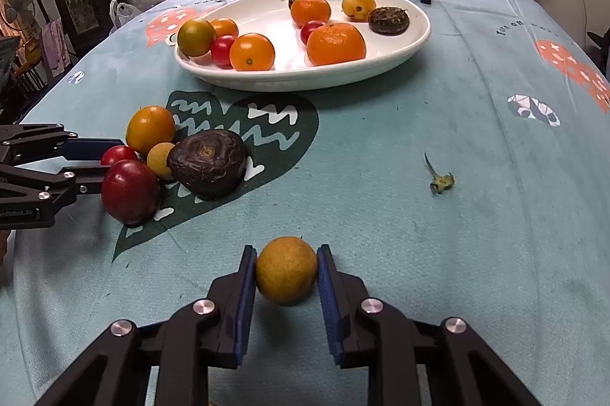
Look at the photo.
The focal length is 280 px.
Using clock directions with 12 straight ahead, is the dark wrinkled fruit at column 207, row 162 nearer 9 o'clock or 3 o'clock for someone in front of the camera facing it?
3 o'clock

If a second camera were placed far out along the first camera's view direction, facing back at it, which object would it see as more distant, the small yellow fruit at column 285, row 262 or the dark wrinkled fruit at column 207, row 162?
the small yellow fruit

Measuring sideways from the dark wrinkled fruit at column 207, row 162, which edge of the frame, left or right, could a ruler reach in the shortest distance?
left

